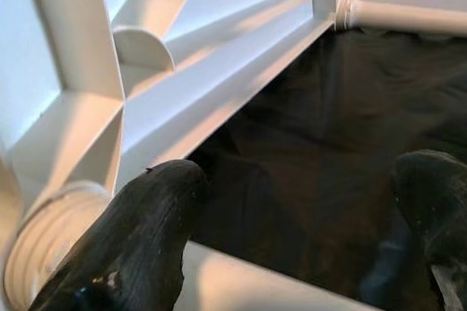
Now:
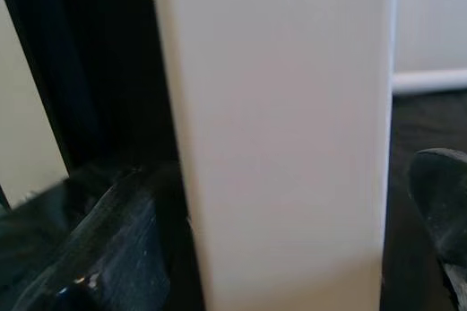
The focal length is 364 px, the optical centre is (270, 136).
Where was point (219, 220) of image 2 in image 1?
out of view
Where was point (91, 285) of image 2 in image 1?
on the gripper
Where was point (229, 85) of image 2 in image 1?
out of view
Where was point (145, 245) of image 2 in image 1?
on the gripper
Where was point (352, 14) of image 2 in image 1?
out of view
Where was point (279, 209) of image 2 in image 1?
out of view
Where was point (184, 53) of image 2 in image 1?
out of view
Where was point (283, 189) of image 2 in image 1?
out of view
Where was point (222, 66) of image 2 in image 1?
out of view
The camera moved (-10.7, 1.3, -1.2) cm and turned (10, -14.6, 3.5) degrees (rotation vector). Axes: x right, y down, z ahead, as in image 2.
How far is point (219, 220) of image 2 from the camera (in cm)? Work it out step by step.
In image 1: out of view, so can't triangulate
Depth by eye ≈ 6.9 cm
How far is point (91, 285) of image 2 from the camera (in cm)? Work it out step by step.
In image 1: it moves with the camera, so can't triangulate
Depth by eye ≈ 5.6 cm
